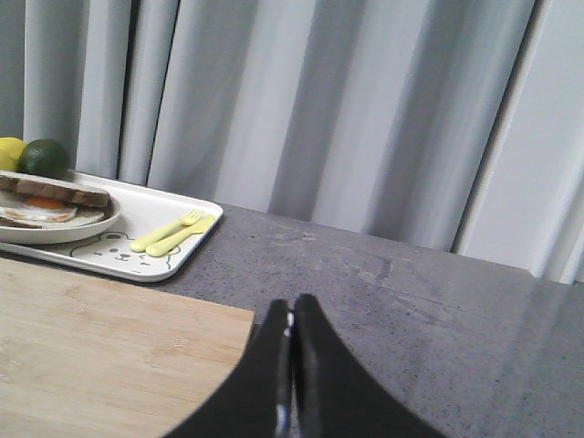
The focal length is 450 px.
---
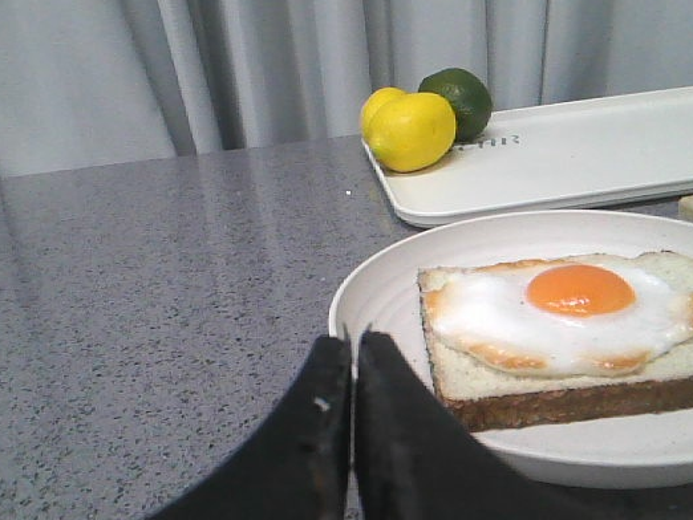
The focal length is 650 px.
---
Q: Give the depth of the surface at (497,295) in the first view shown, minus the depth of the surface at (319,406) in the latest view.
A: 548 millimeters
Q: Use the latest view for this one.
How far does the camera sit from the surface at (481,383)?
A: about 240 millimeters
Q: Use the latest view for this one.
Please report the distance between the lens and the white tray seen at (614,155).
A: about 513 millimeters
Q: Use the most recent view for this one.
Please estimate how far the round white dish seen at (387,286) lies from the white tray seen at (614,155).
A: about 284 millimeters
